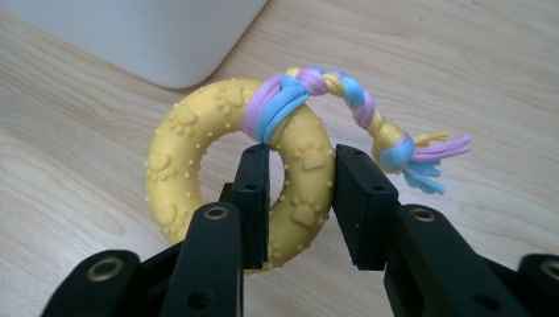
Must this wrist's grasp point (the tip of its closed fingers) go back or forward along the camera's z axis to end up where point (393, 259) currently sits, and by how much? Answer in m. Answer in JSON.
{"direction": "back", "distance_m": 0.039}

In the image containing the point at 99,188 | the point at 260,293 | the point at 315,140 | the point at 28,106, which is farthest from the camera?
the point at 28,106

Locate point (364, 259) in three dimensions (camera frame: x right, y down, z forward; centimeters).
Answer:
(2.4, 2.8, 7.9)

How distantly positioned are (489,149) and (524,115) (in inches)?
1.69

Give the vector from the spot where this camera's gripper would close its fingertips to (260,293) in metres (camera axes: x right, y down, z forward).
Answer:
(-0.019, 0.071, 0.051)

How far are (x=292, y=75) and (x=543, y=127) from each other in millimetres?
215

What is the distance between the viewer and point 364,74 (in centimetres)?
21.8

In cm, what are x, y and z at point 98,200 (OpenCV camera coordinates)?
(-11.5, 2.7, 18.2)

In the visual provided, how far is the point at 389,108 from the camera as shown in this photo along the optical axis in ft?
0.682

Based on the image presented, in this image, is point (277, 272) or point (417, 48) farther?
point (417, 48)

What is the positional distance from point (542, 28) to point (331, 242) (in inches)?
10.04

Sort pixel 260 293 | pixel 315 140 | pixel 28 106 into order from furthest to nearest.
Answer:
pixel 28 106 > pixel 260 293 > pixel 315 140

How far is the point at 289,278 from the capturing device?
6.55 inches

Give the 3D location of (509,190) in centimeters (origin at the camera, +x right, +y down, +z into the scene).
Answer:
(15.2, 2.2, 18.8)

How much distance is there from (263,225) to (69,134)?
0.189 meters

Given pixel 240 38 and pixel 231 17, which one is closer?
pixel 231 17

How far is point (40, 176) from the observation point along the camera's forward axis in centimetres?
18.6

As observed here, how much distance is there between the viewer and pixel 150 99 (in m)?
0.208

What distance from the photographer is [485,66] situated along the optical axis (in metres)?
0.223

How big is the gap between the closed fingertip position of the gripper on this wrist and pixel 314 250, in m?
0.078

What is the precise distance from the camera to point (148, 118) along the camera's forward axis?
0.663ft

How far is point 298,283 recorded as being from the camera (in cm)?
16.6

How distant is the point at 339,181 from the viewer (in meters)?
0.093

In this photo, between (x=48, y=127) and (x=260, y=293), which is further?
(x=48, y=127)

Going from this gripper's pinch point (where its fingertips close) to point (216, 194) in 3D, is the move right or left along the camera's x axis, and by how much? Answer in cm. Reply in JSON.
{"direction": "left", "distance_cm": 4.9}

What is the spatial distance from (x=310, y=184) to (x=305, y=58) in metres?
0.154

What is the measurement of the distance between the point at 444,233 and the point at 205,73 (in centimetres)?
17.7
